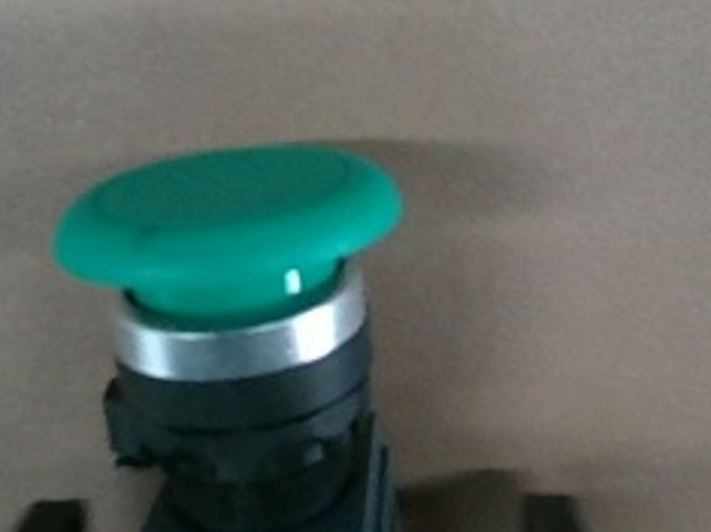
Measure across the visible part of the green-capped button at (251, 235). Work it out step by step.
True span ≈ 3.7 cm
Edge pixels: (59, 255), (393, 222)
Span in pixels = √((393 - 59)² + (255 - 222)²) = 336 px
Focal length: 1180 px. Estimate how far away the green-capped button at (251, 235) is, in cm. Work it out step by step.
Depth = focal length · true span / span in pixels = 1180 · 3.7 / 336 = 13.0 cm
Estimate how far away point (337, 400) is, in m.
0.133
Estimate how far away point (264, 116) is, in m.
0.157
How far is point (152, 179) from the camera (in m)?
0.147
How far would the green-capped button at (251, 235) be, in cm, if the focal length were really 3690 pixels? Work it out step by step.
Depth = focal length · true span / span in pixels = 3690 · 3.7 / 336 = 40.6 cm
